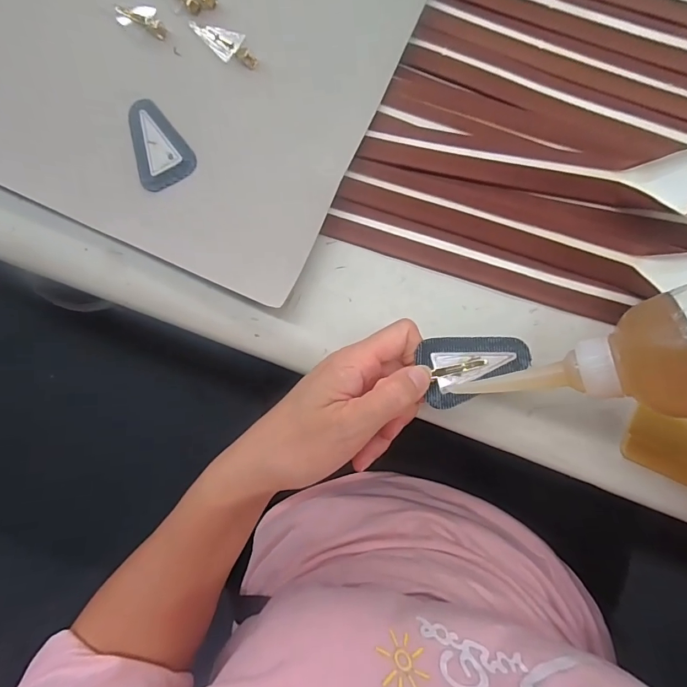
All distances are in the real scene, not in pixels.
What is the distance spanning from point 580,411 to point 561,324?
57mm

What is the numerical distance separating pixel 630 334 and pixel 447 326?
0.119 m

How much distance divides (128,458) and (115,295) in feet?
4.483

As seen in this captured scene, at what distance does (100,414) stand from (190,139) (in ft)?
4.539

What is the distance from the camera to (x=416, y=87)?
0.282 m

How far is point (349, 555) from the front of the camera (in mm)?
347

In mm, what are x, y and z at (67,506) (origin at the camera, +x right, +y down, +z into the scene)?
(-846, 496, 1285)

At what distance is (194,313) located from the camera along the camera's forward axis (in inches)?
11.80

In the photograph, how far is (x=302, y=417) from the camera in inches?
8.66

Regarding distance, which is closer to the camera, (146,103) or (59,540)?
(146,103)

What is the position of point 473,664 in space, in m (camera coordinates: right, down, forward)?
(0.071, 0.175, 0.234)

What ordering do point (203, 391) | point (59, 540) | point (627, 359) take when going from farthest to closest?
1. point (203, 391)
2. point (59, 540)
3. point (627, 359)

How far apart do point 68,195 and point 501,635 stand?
0.412 m

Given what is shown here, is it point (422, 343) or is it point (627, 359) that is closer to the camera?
point (627, 359)

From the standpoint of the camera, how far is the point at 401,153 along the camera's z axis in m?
0.282

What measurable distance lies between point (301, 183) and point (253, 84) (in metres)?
0.085

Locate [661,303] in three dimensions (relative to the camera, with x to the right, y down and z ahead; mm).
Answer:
(131, -17, 173)

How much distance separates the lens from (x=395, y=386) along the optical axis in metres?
0.220

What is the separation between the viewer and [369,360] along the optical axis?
0.779 feet

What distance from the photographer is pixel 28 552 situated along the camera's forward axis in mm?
1194

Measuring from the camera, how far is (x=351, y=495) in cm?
40.5

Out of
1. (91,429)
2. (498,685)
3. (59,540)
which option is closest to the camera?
(498,685)
